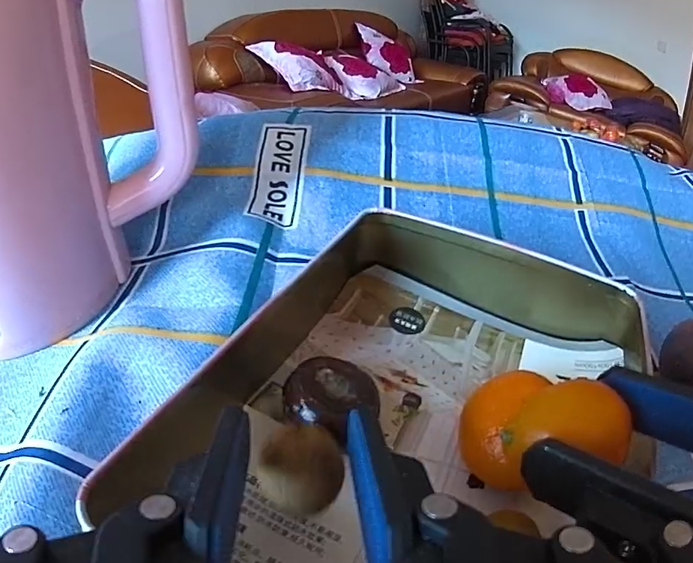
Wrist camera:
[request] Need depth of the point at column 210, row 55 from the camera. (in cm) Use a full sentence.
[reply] The distance from the camera to the point at column 210, row 55 is 202.1 cm.
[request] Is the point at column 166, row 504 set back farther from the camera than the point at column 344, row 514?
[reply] Nope
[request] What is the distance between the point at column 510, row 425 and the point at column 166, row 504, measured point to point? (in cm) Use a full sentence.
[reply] Going straight from the point at column 510, row 425 to the point at column 166, row 504 covers 10.0 cm.
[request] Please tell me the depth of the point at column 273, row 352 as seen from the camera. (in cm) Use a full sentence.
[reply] The depth of the point at column 273, row 352 is 18.3 cm.
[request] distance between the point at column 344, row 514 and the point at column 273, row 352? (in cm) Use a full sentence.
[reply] Measured in 3D, the distance from the point at column 344, row 514 to the point at column 273, row 352 is 7.1 cm.
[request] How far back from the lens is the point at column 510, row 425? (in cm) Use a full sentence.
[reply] Along the camera's viewing axis, the point at column 510, row 425 is 12.8 cm out.
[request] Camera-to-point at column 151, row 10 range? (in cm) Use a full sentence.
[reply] The point at column 151, row 10 lies at roughly 17.7 cm from the camera.
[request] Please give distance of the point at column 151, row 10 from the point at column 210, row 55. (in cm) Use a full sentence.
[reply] In the real scene, the point at column 151, row 10 and the point at column 210, row 55 are separated by 217.6 cm, point to point.
